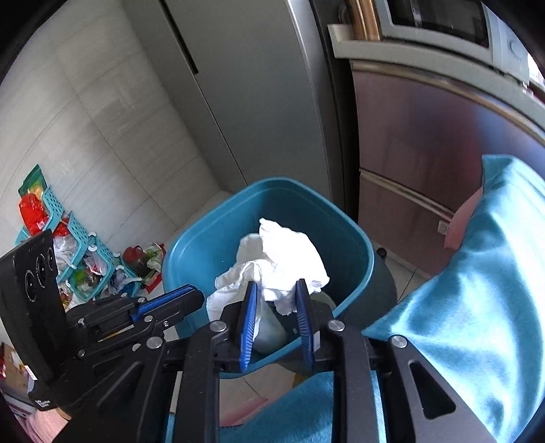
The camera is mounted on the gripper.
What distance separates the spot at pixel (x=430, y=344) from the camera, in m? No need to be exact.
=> 0.07 m
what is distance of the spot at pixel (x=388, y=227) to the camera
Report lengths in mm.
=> 633 mm
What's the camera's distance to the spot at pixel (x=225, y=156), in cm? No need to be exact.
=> 94 cm
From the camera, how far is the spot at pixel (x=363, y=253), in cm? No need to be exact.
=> 18 cm
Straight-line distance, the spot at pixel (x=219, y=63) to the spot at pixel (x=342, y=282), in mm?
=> 651 mm
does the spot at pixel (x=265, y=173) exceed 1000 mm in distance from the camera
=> no
